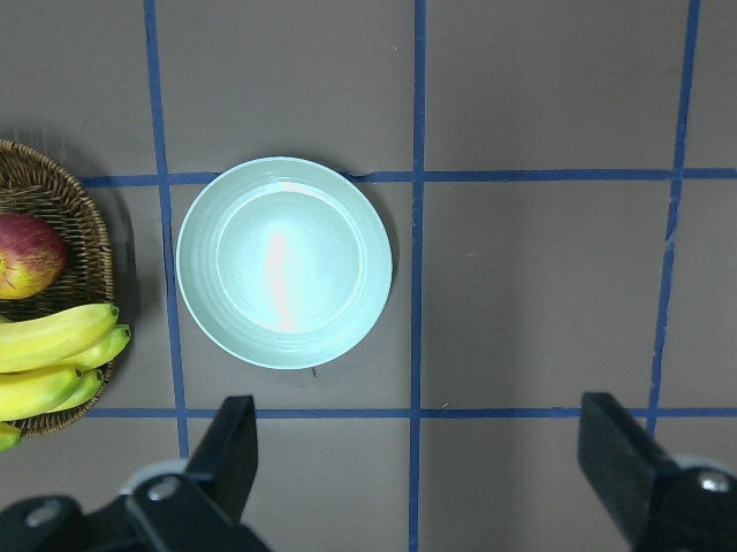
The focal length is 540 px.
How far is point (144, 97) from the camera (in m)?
0.488
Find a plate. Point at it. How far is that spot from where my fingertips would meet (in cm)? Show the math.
Where the fingertips would meet: pixel (416, 404), depth ≈ 15.9 cm
Plate: pixel (285, 253), depth ≈ 50.9 cm
Forward = object depth - fingertip depth = 50.9 - 15.9 = 35.0 cm
Right of the fingertips ≈ -9.9 cm
Down from the fingertips ≈ -5.8 cm
Total distance = √(forward² + right² + down²) = √(35.0² + (-9.9)² + (-5.8)²) = 36.8 cm
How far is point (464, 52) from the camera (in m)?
0.477
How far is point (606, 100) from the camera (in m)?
0.484
